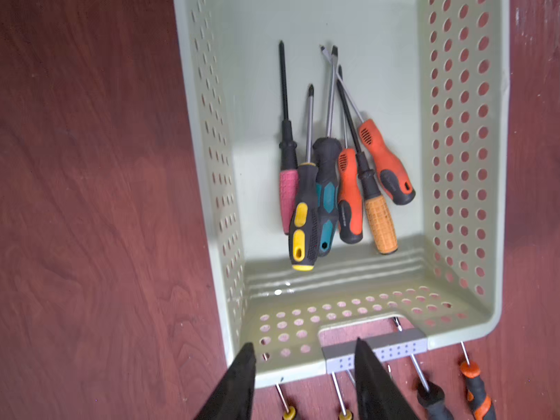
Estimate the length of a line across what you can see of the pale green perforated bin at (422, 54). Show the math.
Physical span ≈ 21.6 cm
Opposite edges: (201, 193), (504, 193)
Span in pixels = 504 − 201 = 303 px
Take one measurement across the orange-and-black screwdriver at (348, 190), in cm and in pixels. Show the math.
Physical span ≈ 11.9 cm
Opposite edges: (344, 112), (352, 243)
Span in pixels = √((352 − 344)² + (243 − 112)²) = 131 px
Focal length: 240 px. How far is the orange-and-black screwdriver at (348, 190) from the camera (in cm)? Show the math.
Distance = focal length × physical span ÷ span in pixels = 240 × 11.9 ÷ 131 = 21.8 cm
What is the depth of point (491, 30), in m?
0.168
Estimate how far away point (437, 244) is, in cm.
23.9
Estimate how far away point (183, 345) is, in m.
0.232
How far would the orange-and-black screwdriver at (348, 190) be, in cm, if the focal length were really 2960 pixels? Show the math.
Distance = focal length × physical span ÷ span in pixels = 2960 × 11.9 ÷ 131 = 268.9 cm
